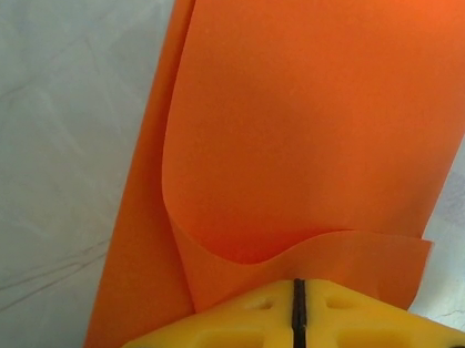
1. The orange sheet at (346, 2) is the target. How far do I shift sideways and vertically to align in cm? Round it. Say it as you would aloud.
one centimetre to the right / six centimetres up
